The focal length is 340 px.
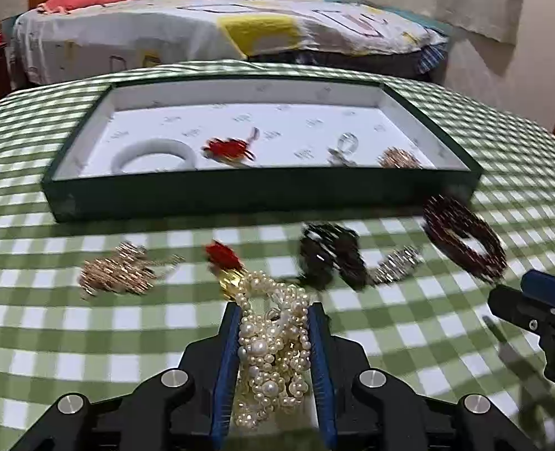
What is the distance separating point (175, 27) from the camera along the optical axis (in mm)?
610

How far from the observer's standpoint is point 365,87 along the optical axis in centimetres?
38.8

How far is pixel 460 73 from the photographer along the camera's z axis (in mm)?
1476

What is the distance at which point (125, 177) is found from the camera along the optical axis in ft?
0.620

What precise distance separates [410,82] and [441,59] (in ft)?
3.345

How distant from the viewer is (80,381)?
4.95 inches

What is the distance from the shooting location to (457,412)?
6.2cm

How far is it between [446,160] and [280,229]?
0.180 meters

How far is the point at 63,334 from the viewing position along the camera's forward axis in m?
0.143

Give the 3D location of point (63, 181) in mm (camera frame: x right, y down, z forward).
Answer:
(-131, -27, 181)

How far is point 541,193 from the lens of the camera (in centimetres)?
29.8

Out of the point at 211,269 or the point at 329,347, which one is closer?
the point at 329,347

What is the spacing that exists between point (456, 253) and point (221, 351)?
0.180 m

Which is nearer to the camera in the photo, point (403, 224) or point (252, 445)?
point (252, 445)

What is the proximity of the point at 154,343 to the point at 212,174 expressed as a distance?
10.2cm

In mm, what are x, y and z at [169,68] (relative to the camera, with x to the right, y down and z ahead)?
(-172, -251, 488)

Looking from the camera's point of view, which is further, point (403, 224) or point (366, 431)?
point (403, 224)

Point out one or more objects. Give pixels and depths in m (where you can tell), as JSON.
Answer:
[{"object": "white bangle", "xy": [154, 148]}, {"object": "green jewelry tray", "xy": [259, 199], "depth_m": 0.220}, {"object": "gold chain", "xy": [122, 271]}, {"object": "red charm", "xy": [228, 149], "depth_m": 0.268}, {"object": "ring", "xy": [348, 143]}]
